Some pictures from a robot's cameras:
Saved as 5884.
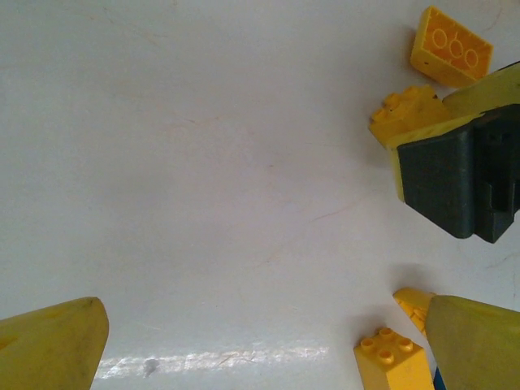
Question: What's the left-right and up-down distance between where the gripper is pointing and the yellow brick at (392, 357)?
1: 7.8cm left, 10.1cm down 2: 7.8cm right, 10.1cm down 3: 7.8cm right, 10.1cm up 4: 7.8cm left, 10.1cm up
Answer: 2

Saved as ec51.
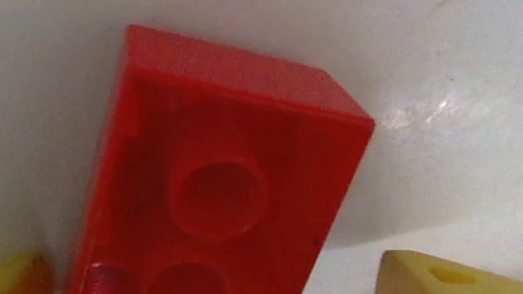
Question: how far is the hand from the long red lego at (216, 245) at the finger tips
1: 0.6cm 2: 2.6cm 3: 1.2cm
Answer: 2

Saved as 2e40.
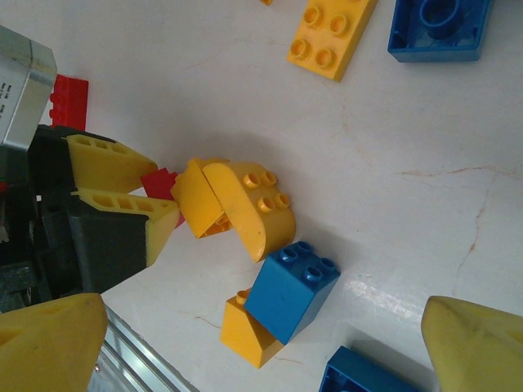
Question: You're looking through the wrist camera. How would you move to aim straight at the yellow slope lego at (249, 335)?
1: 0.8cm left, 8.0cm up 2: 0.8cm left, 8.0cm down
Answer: 2

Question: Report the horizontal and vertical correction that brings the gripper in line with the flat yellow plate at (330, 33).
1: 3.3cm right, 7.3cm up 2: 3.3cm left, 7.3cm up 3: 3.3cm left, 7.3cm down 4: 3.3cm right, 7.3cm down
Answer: 1

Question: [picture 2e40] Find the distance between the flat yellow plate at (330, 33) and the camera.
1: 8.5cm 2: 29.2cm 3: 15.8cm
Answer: 3

